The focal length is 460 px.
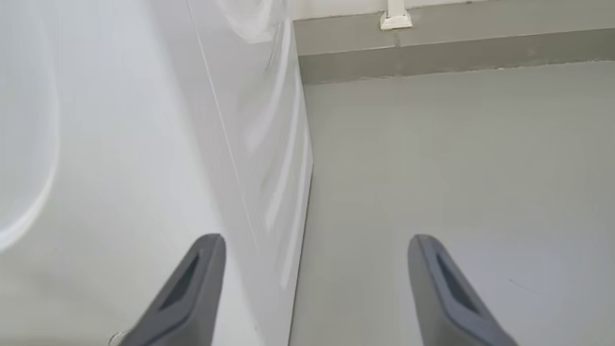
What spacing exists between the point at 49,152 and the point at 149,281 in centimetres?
12.7

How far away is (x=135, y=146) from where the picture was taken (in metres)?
0.28

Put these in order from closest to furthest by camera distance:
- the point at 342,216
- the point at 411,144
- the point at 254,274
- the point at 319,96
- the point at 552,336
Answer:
1. the point at 254,274
2. the point at 552,336
3. the point at 342,216
4. the point at 411,144
5. the point at 319,96

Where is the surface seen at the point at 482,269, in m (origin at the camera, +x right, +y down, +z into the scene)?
(0.213, 0.118, 0.575)

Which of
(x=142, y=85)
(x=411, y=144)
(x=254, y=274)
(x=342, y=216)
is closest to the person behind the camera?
(x=142, y=85)

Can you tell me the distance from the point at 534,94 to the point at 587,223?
36.1 cm

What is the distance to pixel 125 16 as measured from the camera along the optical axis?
232 millimetres

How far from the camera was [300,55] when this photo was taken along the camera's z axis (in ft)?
3.27

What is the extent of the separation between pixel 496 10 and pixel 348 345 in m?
0.90

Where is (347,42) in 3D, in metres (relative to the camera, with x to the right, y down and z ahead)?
(0.085, -0.286, 1.028)

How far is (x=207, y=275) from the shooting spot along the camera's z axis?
0.09 m

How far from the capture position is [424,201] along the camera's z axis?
2.270 feet

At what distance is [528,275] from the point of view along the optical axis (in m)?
0.56

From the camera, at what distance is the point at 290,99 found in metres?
0.58

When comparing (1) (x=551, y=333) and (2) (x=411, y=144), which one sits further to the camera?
(2) (x=411, y=144)

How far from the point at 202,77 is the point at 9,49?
0.369ft

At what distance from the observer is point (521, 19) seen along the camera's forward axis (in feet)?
3.40

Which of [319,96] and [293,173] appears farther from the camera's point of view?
[319,96]

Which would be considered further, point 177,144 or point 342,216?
point 342,216

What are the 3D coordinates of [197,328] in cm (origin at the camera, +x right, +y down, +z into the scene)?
(-1.9, 2.7, 8.1)

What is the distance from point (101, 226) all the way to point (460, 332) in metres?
0.31

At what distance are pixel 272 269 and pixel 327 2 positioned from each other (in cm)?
83.0

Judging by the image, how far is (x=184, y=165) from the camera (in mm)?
289
